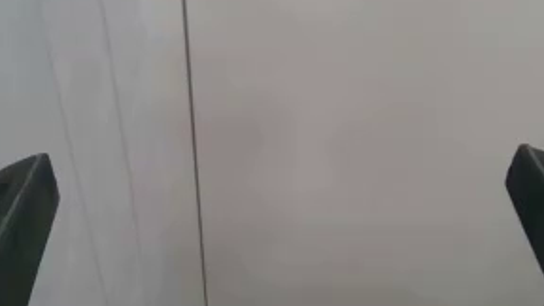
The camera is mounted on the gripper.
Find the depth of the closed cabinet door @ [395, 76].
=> 547 millimetres
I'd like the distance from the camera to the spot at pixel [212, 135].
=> 585 millimetres
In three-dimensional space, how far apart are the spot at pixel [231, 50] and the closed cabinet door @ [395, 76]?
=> 144 millimetres
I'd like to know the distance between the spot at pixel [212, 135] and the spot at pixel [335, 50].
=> 141 millimetres
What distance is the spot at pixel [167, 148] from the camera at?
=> 589 millimetres
